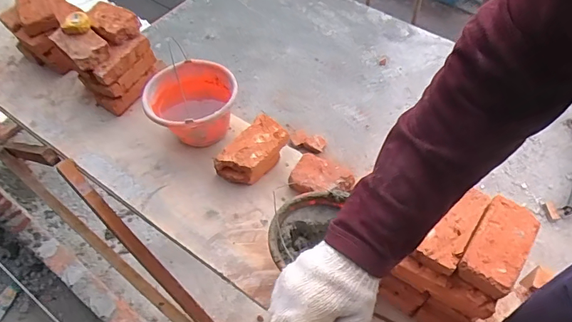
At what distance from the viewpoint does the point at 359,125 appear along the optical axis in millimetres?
2859

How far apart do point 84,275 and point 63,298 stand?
0.341 m

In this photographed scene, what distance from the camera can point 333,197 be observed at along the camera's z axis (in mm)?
939

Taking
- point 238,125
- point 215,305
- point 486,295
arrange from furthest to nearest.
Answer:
point 215,305 > point 238,125 > point 486,295

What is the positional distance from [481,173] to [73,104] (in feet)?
4.197

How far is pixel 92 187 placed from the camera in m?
1.226

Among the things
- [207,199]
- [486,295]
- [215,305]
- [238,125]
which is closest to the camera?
[486,295]

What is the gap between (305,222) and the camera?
941mm

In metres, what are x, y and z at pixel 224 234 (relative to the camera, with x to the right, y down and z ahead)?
(-0.160, 0.192, 1.087)

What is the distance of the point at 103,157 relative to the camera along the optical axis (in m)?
1.247

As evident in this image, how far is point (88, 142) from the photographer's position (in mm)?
1260

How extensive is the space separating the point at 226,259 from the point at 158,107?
47.1 centimetres

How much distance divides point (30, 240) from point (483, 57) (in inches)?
90.52

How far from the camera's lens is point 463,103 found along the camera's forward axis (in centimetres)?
34.1

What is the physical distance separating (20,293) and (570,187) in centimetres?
312.7

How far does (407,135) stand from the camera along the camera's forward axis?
0.389 m

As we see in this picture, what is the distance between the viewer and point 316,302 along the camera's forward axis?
1.220 ft

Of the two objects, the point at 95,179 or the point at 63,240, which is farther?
the point at 63,240

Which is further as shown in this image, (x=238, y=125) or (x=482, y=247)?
(x=238, y=125)

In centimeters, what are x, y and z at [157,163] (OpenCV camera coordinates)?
(-36.5, 0.8, 120.8)

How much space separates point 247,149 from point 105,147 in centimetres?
45.7

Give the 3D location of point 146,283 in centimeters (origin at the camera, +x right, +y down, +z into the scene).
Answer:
(-45.2, 39.9, 136.7)

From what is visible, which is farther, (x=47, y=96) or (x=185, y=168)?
(x=47, y=96)
